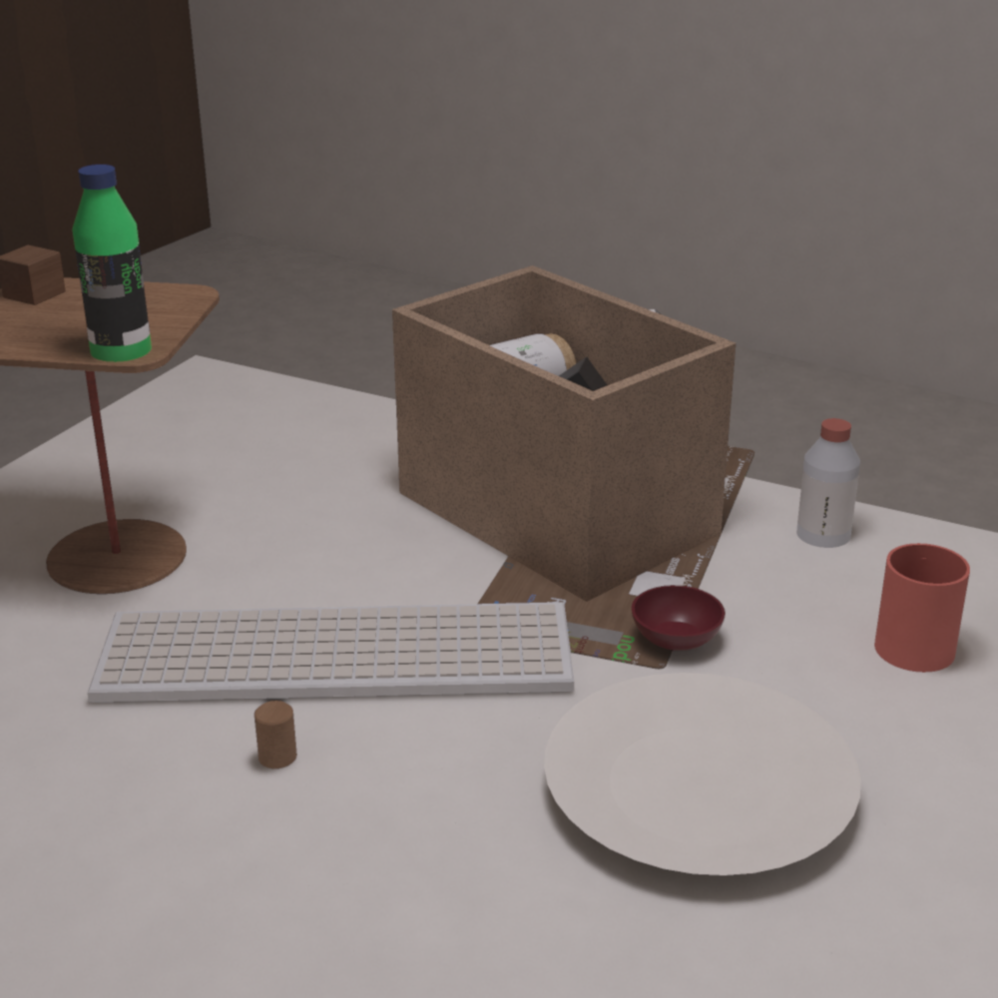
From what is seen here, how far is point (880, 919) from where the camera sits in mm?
1098

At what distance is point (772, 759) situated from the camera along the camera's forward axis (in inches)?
49.34

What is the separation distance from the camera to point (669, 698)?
4.302 feet

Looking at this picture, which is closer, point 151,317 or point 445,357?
point 151,317

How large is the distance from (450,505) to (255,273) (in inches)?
125.76

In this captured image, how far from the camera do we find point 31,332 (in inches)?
54.70

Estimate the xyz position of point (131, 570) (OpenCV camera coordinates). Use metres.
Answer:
(-0.375, 0.073, 1.515)

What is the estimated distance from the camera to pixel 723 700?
1308 millimetres

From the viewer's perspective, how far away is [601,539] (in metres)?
1.450

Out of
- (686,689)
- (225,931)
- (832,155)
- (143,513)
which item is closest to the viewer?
(225,931)

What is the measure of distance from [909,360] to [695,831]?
2.908 m

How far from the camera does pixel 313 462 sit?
174.0 centimetres

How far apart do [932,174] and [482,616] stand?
8.589ft

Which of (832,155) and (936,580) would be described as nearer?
(936,580)

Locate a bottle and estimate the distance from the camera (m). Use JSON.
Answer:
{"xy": [828, 487], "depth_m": 1.532}

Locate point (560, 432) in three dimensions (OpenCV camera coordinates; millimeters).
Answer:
(58, -63, 1416)

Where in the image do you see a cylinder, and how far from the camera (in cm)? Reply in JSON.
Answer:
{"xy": [275, 735], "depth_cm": 123.3}

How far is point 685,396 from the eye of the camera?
1.457 meters

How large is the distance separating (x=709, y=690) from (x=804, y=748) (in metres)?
0.104
